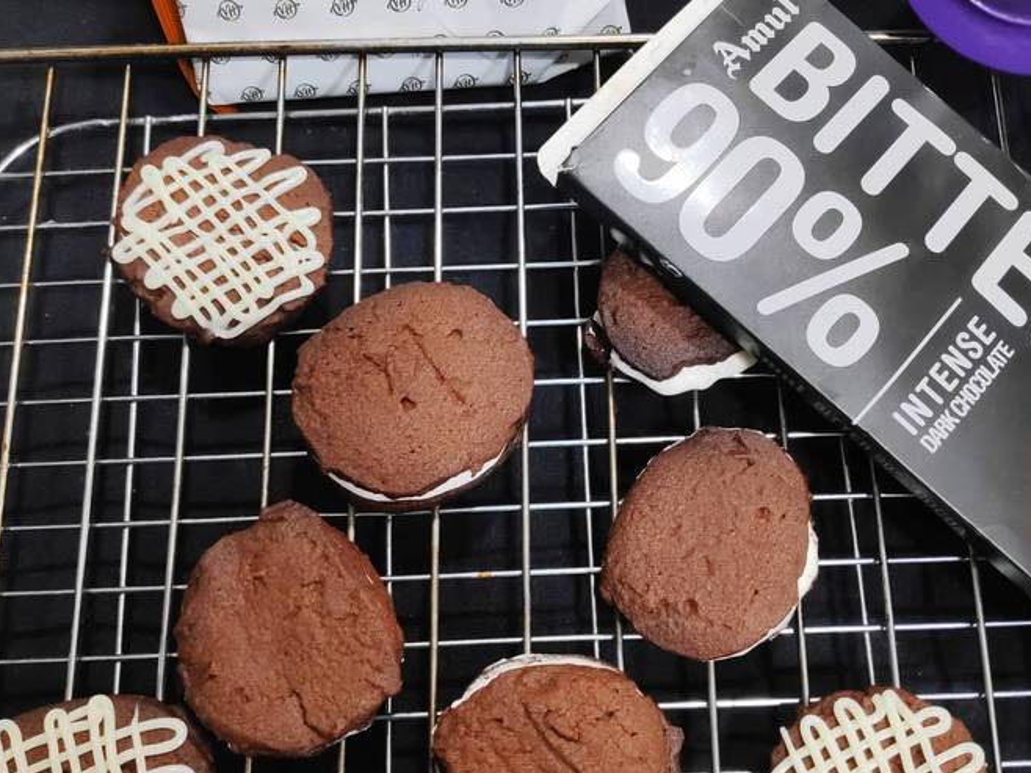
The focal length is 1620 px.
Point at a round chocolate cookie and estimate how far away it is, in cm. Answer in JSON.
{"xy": [287, 637], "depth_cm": 34.9}
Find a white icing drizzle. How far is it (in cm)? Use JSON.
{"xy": [221, 237], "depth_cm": 36.9}
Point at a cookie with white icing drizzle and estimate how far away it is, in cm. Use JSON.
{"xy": [879, 769], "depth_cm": 35.0}
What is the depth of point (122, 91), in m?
0.41
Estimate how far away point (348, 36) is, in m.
0.39
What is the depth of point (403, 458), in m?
0.36
